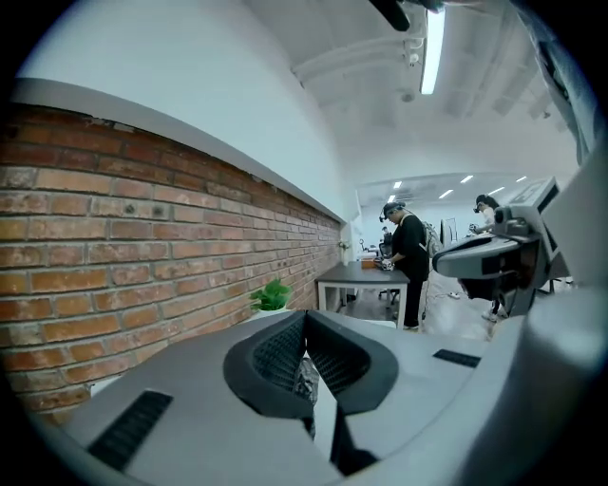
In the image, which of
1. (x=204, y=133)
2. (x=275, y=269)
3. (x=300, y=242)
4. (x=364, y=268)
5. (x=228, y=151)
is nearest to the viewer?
(x=204, y=133)

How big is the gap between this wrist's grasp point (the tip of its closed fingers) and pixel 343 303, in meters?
2.613

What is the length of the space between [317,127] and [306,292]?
1.865 metres

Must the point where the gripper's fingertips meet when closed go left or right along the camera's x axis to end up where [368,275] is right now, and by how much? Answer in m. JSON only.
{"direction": "right", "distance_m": 0.624}

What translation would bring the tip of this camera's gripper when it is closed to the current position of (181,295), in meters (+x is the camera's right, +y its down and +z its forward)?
(-0.416, 0.127, 0.266)

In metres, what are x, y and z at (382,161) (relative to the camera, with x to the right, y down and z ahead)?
(1.443, -1.485, 2.277)

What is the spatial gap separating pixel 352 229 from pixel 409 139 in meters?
2.089

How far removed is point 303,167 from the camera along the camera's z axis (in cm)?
98.7

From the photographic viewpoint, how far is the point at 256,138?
0.544 metres

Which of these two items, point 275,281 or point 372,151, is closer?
point 275,281

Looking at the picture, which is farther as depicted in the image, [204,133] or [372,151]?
[372,151]

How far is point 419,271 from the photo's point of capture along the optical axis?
4.145ft

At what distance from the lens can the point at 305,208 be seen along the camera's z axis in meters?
1.299

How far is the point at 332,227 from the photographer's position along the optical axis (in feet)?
6.886

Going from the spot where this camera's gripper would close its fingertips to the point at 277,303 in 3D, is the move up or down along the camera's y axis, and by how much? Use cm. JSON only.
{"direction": "down", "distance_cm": 18.8}

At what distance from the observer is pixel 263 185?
78.8 centimetres

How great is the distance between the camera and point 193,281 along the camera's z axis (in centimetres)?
42.0

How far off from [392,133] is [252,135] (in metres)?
2.938

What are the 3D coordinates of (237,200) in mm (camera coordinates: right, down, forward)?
(-311, -191, 623)

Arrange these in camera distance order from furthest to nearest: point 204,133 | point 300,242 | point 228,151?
point 300,242 → point 228,151 → point 204,133

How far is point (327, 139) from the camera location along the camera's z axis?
1851 mm

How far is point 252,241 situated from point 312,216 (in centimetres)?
84.5

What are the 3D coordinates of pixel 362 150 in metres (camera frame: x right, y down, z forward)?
(1.122, -1.775, 2.406)

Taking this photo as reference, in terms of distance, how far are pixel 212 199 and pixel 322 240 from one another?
1.298 m

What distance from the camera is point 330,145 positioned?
1.969 m

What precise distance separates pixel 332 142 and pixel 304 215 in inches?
70.12

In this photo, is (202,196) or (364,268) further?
(364,268)
